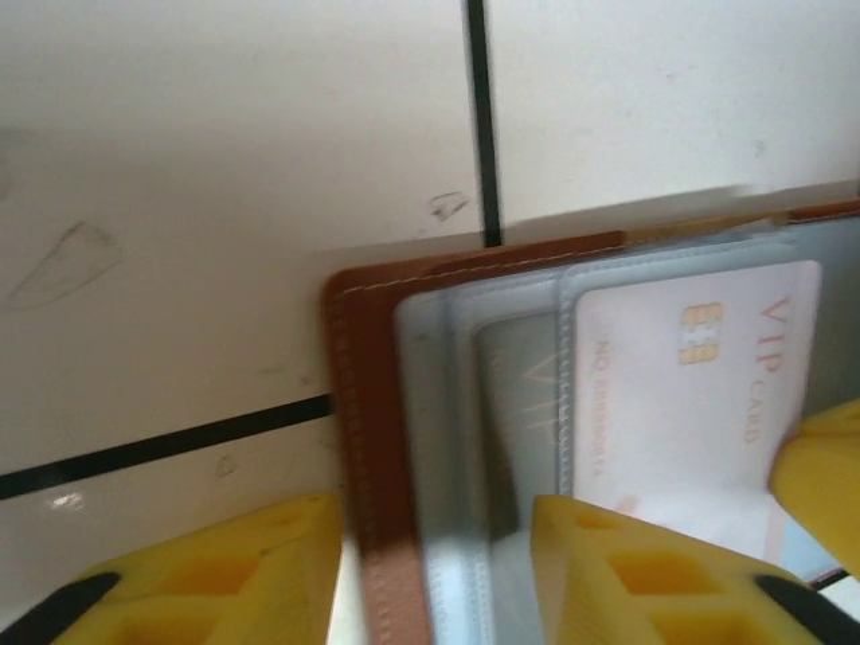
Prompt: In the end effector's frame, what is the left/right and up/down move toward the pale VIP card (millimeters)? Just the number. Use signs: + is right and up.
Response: (49, 20)

